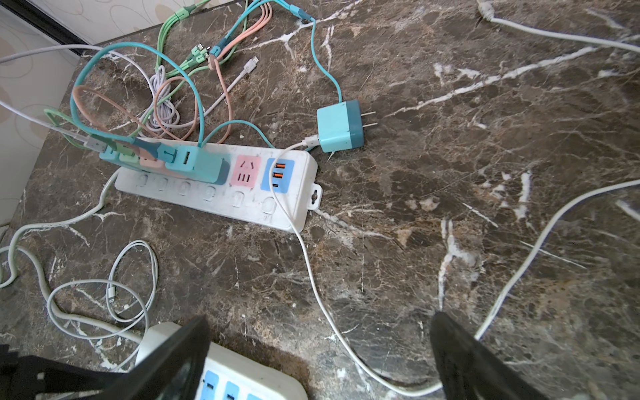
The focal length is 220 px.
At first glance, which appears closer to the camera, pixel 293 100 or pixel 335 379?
pixel 335 379

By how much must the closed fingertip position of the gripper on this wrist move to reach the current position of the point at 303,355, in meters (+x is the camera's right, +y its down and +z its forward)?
(-0.014, 0.089, 0.116)

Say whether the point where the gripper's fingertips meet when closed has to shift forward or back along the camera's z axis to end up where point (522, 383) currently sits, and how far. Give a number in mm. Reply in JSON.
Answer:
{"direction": "back", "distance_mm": 35}

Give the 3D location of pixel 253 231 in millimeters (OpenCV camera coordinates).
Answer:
(-77, 37, 262)

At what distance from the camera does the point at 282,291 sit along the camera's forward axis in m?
0.232

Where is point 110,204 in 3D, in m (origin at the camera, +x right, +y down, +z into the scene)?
(-0.346, 0.012, 0.369)

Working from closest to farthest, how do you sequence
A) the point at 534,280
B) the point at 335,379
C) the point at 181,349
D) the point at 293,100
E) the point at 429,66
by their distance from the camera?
the point at 181,349
the point at 534,280
the point at 335,379
the point at 429,66
the point at 293,100

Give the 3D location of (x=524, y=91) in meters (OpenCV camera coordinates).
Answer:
(0.184, -0.089, 0.201)

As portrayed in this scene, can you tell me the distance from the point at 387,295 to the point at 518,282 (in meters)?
0.098

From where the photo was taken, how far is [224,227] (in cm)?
27.8

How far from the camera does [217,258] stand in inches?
10.61

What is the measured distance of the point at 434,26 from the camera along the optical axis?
24.7 centimetres

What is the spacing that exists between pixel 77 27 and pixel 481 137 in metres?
0.883

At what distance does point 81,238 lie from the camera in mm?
373

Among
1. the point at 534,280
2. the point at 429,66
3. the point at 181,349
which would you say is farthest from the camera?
the point at 429,66

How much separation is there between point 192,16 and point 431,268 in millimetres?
557

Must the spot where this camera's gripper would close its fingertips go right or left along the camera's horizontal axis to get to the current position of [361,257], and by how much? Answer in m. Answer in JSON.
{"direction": "right", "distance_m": 0.041}

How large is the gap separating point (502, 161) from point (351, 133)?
0.132 metres

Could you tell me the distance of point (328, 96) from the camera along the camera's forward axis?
27.3 centimetres

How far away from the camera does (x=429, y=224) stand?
0.659 feet

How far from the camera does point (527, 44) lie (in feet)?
0.687

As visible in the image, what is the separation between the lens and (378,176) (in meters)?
0.228

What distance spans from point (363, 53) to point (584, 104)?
207mm

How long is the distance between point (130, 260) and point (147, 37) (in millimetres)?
430

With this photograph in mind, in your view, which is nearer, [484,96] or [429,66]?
[484,96]

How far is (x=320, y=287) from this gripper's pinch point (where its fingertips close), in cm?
13.0
